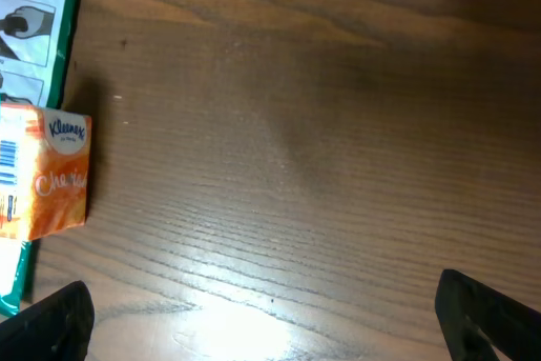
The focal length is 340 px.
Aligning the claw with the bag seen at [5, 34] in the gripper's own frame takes 16.3 cm to the left and 6.7 cm up.
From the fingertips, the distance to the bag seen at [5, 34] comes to 24.1 cm.
